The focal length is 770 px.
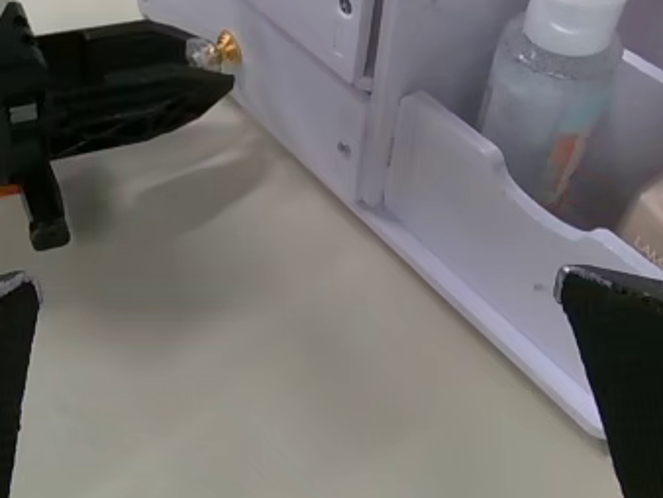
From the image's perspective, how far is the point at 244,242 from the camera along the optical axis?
10.94 inches

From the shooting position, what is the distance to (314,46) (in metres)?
0.24

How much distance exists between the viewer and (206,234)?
278 mm

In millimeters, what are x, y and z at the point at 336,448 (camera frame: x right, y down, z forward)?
(1, 59, 233)

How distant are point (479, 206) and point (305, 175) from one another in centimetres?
8.9

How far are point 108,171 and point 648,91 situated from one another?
0.618 feet

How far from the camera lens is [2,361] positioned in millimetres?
83

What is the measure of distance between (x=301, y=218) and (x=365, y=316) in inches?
1.86

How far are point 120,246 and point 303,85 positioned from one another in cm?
8.6

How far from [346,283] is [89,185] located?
10.6cm

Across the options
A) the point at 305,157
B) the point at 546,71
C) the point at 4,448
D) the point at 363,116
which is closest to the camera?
the point at 4,448

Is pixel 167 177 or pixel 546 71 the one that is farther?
pixel 167 177

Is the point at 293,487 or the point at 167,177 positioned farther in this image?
the point at 167,177

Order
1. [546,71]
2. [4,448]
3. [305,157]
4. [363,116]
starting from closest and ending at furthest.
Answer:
[4,448] < [546,71] < [363,116] < [305,157]

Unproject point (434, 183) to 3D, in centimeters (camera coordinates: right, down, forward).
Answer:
(3.1, -2.1, 24.3)

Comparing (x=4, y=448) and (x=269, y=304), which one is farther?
(x=269, y=304)

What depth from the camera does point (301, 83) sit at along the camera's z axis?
0.26 m

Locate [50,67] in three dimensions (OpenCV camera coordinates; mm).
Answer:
(-94, -61, 246)

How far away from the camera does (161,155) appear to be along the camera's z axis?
0.30m

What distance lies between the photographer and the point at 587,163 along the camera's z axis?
25.8cm

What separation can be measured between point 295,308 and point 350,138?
60 mm

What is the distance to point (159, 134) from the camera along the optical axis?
27.7 cm

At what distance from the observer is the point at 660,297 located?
0.09 m
